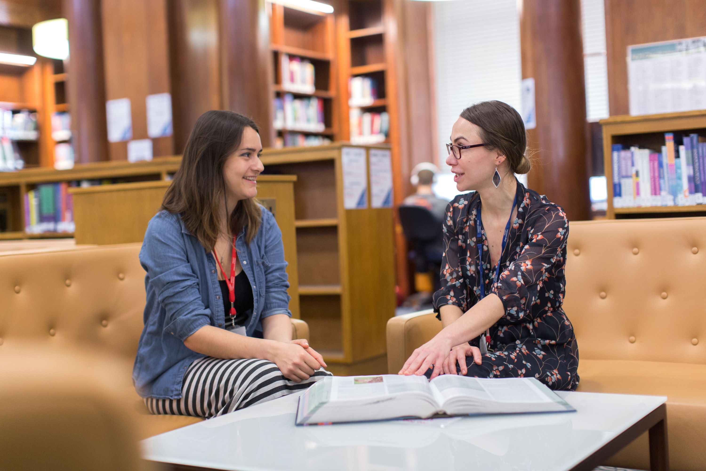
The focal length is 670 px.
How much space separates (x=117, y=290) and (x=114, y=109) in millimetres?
4129

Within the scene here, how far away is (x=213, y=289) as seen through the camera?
198 cm

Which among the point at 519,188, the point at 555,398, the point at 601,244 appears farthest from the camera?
the point at 601,244

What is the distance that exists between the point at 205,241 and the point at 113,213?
153 cm

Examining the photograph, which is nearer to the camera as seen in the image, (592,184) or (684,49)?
(684,49)

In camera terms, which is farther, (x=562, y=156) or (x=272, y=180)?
(x=562, y=156)

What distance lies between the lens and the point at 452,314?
6.57 feet

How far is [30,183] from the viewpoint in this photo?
549 centimetres

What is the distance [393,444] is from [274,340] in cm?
87

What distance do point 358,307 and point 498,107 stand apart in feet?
6.77

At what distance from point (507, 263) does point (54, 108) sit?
8.72m

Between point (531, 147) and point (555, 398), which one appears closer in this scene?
point (555, 398)

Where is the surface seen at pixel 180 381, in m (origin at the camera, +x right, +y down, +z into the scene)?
(-0.48, 0.41, 1.88)

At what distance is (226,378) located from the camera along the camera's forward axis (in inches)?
70.3

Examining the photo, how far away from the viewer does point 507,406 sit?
1316 mm

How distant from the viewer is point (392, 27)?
7840mm

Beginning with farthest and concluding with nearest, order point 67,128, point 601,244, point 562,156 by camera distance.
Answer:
point 67,128, point 562,156, point 601,244

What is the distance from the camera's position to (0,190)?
5582 millimetres

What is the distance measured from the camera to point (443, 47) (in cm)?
863

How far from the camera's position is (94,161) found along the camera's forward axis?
6082 millimetres

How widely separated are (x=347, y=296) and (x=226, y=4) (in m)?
2.62

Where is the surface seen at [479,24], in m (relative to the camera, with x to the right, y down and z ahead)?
(1.60, -2.66, 8.45)

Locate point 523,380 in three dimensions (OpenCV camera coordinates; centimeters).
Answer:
(39, 33, 154)
